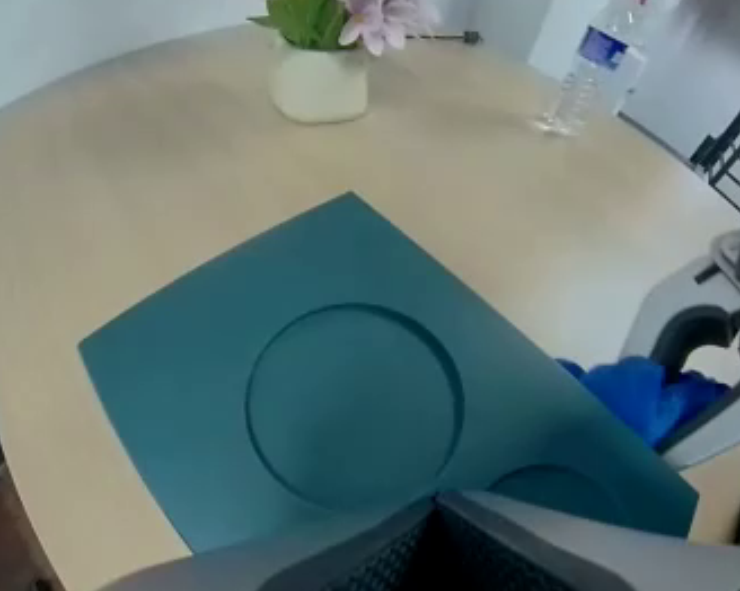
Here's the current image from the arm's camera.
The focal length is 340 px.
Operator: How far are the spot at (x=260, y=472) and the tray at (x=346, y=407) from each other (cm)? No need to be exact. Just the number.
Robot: 4
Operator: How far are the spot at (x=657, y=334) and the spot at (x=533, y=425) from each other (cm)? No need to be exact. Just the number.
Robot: 10
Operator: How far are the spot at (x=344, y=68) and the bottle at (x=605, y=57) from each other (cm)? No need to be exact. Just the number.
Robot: 35
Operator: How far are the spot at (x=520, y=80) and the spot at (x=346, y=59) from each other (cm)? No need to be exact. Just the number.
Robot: 47
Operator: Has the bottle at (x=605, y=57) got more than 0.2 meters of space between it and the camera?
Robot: yep
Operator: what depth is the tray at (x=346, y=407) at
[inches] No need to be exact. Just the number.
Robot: 5
